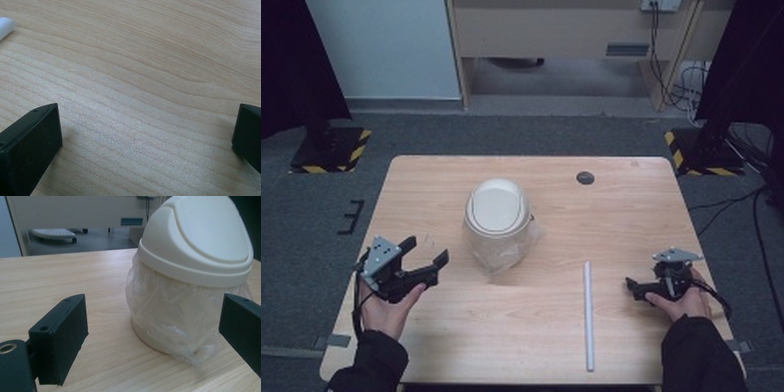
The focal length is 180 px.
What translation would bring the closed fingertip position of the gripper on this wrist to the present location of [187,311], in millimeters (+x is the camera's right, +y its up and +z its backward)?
(48, -11, -76)

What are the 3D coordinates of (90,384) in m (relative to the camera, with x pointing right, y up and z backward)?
(-0.047, -0.104, -0.205)

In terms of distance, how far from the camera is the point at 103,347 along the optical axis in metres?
0.247

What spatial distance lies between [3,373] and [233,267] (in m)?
0.183

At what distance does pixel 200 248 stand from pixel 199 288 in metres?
0.038

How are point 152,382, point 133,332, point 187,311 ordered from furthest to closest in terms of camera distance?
point 133,332 > point 152,382 > point 187,311

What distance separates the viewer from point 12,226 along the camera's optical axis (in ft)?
3.941

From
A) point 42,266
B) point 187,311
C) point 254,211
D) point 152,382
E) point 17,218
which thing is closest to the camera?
point 187,311

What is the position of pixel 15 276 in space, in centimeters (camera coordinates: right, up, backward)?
(-22.7, 3.5, -35.5)

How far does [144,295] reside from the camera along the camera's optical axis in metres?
0.203

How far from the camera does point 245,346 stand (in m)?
0.079

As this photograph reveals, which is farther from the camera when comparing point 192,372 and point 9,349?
point 192,372

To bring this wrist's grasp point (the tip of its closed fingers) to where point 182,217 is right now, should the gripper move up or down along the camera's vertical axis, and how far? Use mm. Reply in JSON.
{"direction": "up", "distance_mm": 83}

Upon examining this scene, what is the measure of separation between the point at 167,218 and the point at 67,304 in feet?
0.454

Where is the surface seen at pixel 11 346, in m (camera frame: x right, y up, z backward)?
(-0.042, -0.018, -0.064)

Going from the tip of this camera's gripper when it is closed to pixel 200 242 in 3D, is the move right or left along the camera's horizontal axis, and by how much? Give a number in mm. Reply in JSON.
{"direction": "right", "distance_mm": 54}

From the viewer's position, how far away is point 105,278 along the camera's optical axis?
0.387 meters

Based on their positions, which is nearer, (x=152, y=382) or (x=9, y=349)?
(x=9, y=349)

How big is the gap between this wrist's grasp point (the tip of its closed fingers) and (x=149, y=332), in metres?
0.119

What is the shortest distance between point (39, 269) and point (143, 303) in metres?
0.285

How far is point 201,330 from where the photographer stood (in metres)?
0.205

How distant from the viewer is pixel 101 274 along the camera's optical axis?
0.398 m

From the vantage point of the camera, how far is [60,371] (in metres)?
0.070

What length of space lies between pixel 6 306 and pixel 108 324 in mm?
166

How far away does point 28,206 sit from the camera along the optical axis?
120.3 centimetres

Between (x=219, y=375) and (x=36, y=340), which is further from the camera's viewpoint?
(x=219, y=375)

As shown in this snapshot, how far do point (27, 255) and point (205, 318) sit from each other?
1543 millimetres
